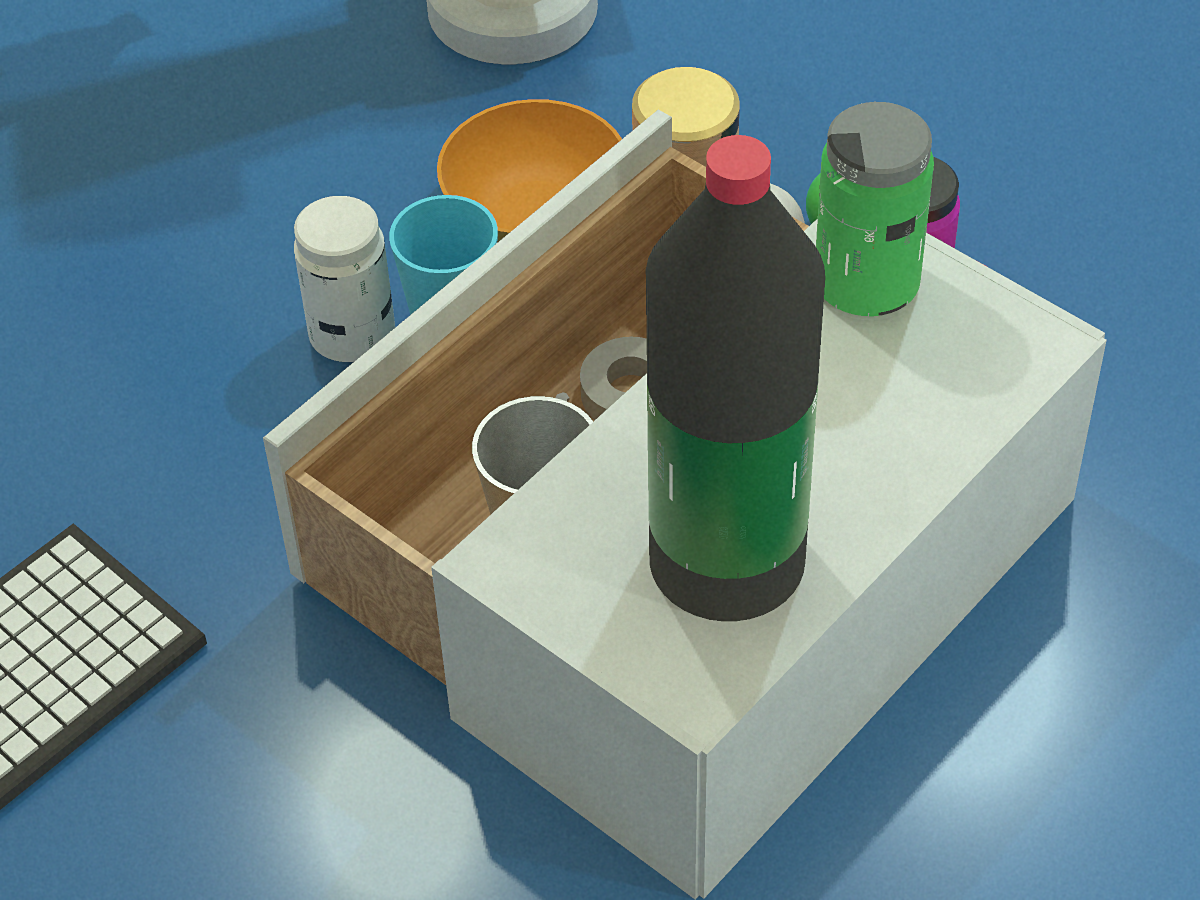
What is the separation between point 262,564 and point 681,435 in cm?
43.3

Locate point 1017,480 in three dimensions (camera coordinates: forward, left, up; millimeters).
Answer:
(1485, -252, -18)

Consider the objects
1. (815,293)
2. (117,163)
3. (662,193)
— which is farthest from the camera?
(117,163)

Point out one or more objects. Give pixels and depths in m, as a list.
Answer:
- jar (874,207): 1.418 m
- bowl (521,156): 1.799 m

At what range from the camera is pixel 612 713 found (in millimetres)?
1342

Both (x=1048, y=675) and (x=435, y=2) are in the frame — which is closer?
(x=1048, y=675)

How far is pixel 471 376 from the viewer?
1.578m

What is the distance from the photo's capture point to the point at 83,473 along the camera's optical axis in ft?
5.363

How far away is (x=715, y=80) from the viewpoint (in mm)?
1701

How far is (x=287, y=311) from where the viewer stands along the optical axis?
172.3 centimetres

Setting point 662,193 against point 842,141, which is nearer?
point 842,141

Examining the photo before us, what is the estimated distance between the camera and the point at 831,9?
1.911m

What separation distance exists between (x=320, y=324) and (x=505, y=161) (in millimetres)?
220

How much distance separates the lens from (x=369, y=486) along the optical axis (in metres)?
1.548

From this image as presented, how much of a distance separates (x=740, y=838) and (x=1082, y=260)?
544 millimetres

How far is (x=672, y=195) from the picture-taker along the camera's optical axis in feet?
5.464

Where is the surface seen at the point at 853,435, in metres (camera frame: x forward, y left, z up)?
(1.439, -0.148, 0.008)

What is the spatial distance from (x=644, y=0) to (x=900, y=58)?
20.7cm
